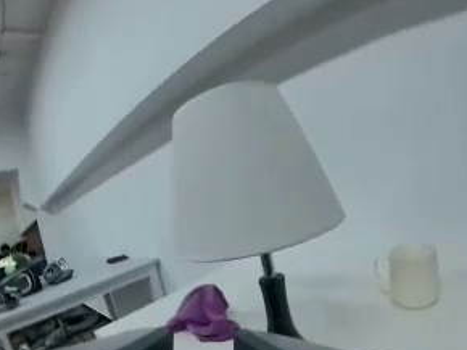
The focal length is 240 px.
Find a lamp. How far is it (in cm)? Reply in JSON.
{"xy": [253, 173], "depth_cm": 22.9}
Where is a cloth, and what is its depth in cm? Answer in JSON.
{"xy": [200, 310], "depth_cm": 45.1}
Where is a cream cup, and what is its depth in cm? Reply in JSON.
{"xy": [411, 276], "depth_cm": 30.3}
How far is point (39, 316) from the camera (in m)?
0.902
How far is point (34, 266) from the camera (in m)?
1.190
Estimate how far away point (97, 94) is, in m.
1.180
